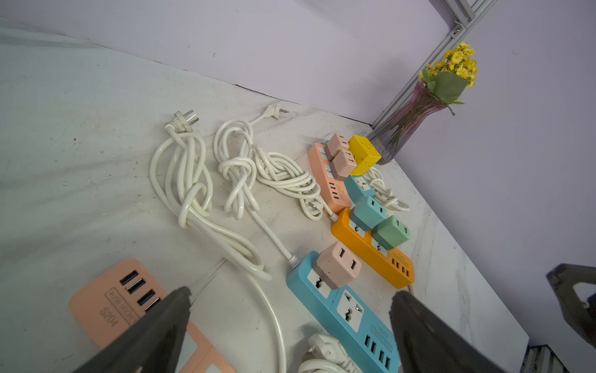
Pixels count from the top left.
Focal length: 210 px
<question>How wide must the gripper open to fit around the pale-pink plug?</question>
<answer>50 mm</answer>
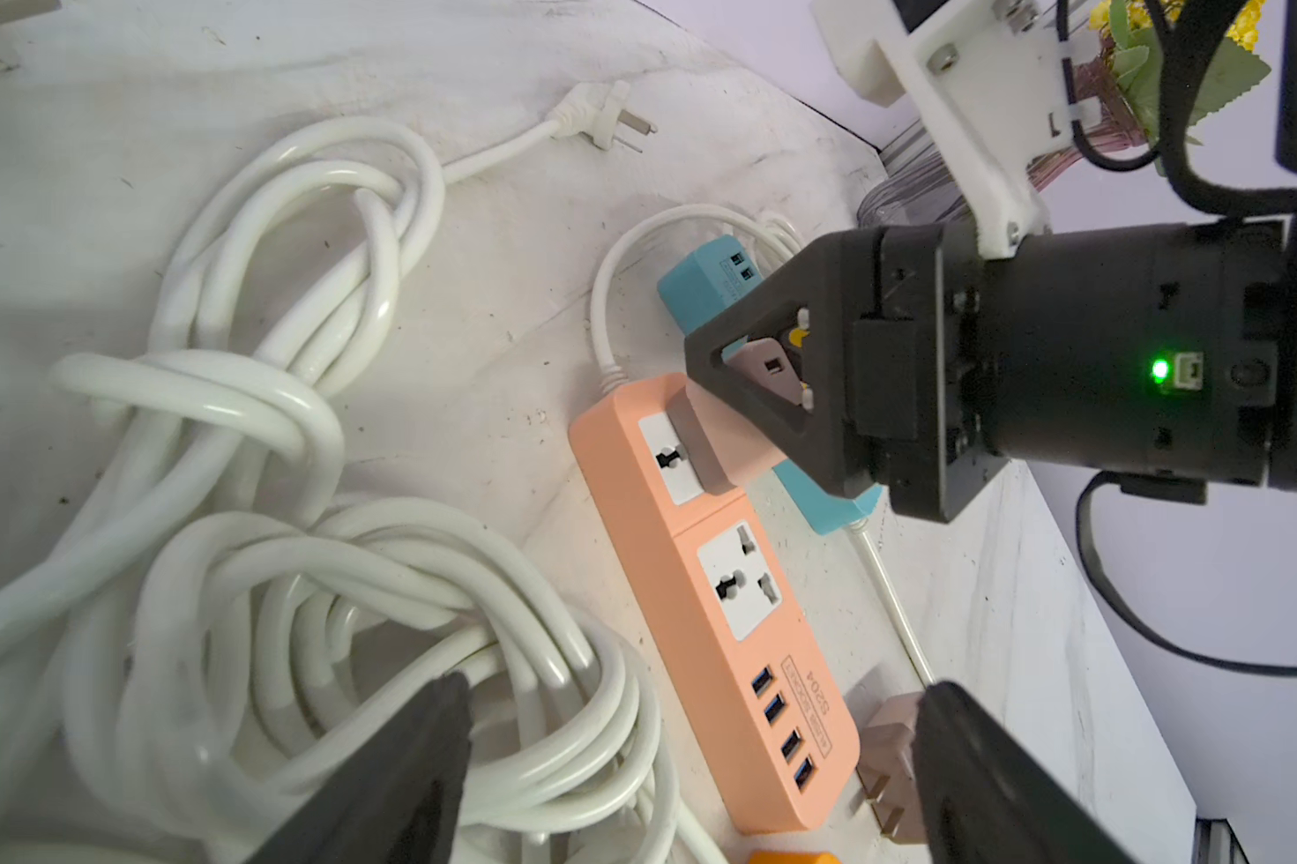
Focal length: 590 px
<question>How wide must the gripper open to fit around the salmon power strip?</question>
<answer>56 mm</answer>
